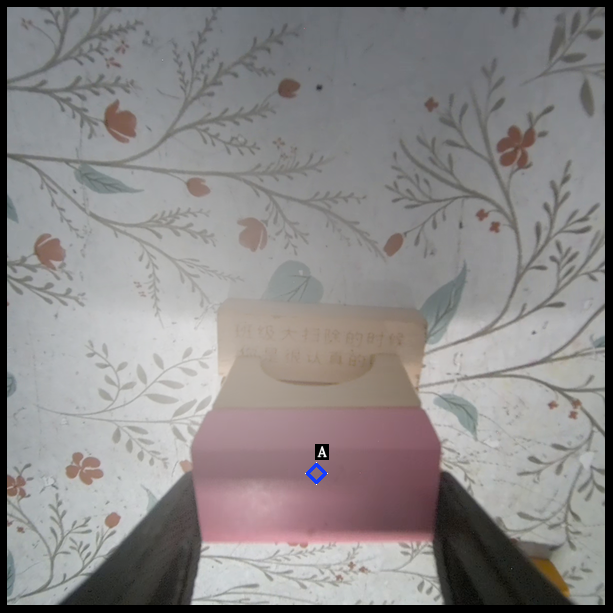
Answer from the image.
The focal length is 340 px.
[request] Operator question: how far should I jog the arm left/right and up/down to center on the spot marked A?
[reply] It needs 0.0 cm right and 1.7 cm up.
